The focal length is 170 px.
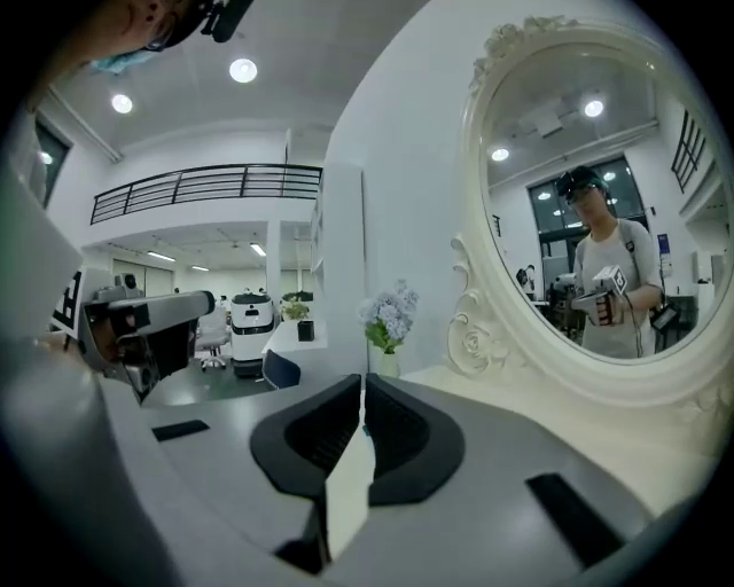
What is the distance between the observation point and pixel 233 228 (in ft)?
9.577

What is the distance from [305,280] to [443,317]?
4961mm

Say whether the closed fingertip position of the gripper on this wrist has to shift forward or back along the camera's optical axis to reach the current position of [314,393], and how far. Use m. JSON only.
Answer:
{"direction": "back", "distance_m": 0.030}

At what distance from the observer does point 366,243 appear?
101.5 centimetres

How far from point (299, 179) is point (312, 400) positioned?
3.985 m

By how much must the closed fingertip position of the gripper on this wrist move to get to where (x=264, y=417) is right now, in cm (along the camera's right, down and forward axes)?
(-3.3, -0.3, -5.3)

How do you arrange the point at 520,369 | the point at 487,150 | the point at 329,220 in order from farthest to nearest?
the point at 329,220 → the point at 487,150 → the point at 520,369

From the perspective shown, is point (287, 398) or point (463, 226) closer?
point (287, 398)

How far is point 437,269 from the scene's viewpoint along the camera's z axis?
1.567ft

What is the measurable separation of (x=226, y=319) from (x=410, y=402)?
11.292ft

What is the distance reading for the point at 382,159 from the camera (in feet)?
2.493

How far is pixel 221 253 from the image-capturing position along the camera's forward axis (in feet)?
13.078

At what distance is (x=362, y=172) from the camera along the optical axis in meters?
1.024

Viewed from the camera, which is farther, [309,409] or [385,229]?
[385,229]

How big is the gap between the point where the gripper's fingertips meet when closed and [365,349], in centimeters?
97.8

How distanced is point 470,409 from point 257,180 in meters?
4.133

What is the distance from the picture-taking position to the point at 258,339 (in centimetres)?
201.5

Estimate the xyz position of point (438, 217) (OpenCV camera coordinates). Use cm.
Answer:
(20.3, -21.0, 45.5)

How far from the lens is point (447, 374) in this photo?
38.1 cm

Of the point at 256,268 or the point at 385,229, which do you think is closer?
the point at 385,229

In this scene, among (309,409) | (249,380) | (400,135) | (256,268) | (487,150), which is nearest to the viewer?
(309,409)

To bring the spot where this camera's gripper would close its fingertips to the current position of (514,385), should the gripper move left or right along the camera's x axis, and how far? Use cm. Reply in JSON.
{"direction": "right", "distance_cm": 27.9}

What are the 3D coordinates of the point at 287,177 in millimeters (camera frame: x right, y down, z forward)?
(-1606, -2289, 2958)

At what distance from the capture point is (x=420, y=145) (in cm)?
48.5

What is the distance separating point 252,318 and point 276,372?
1.771 m

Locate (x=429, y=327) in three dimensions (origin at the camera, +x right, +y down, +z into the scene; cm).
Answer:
(19.6, 11.5, 52.6)

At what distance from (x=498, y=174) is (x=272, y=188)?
12.301 feet
